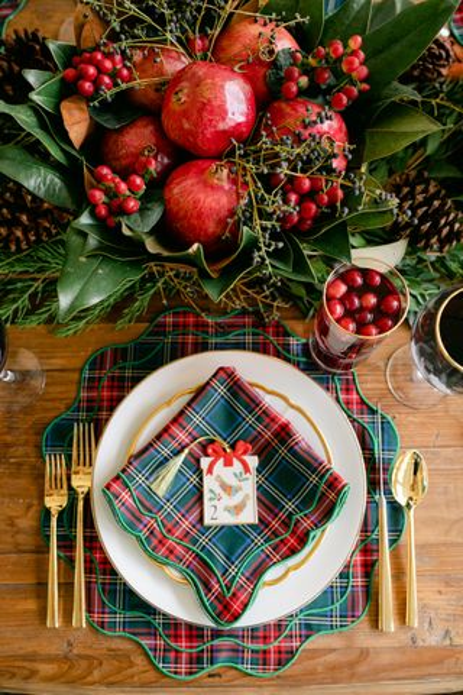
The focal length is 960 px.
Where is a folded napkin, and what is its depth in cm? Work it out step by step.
Pixel: (180, 508)
Edge pixels: (188, 578), (266, 404)
Size in pixels = √((266 − 188)² + (578 − 404)²) = 191 px
Physical size ≈ 19.0 cm
Distance from the camera = focal length × physical size / size in pixels = 960 × 19.0 / 191 = 95.5 cm
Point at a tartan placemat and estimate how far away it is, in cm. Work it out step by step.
Pixel: (175, 633)
Edge pixels: (181, 309), (253, 674)
Size in pixels = √((253 − 181)² + (674 − 309)²) = 372 px
Physical size ≈ 38.0 cm
Distance from the camera = focal length × physical size / size in pixels = 960 × 38.0 / 372 = 98.1 cm
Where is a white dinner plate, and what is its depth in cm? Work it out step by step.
Pixel: (149, 426)
Edge pixels: (100, 446), (360, 516)
Size in pixels = √((360 − 100)² + (516 − 446)²) = 269 px
Physical size ≈ 27.6 cm
Distance from the camera = focal length × physical size / size in pixels = 960 × 27.6 / 269 = 98.5 cm
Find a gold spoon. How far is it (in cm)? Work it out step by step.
Pixel: (410, 500)
Edge pixels: (410, 449), (413, 626)
Size in pixels = √((413 − 410)² + (626 − 449)²) = 177 px
Physical size ≈ 18.5 cm
Distance from the camera = focal length × physical size / size in pixels = 960 × 18.5 / 177 = 100.3 cm
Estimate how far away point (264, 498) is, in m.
0.973
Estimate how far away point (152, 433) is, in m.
0.991
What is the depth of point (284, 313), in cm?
106.9
